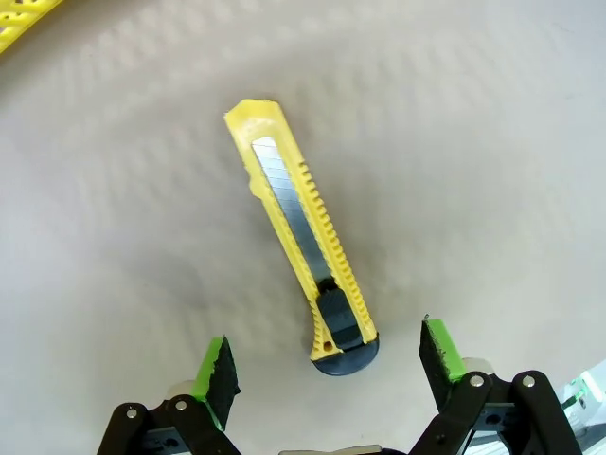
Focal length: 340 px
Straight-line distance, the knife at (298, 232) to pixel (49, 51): 15.7cm.
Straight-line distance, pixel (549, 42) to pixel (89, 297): 28.7cm.
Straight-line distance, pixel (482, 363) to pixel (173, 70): 16.6cm.
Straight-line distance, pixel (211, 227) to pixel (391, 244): 8.5cm.
